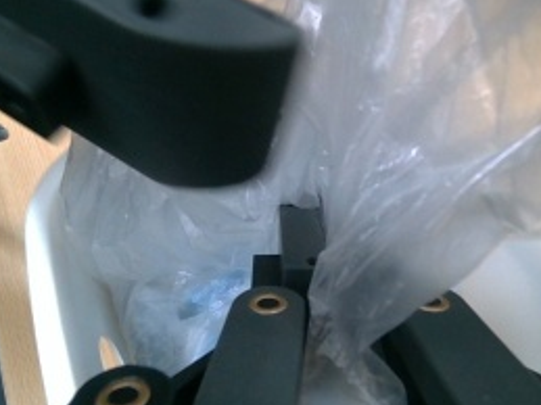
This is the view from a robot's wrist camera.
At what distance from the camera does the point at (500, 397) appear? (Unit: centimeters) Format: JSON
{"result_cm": 5.2}
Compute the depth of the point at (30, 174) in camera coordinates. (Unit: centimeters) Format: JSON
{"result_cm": 34.8}
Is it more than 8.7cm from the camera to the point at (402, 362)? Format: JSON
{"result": false}
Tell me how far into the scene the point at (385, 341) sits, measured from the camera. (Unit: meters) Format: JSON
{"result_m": 0.074}
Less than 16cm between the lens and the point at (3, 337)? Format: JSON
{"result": false}
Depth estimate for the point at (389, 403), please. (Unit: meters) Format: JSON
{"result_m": 0.068}
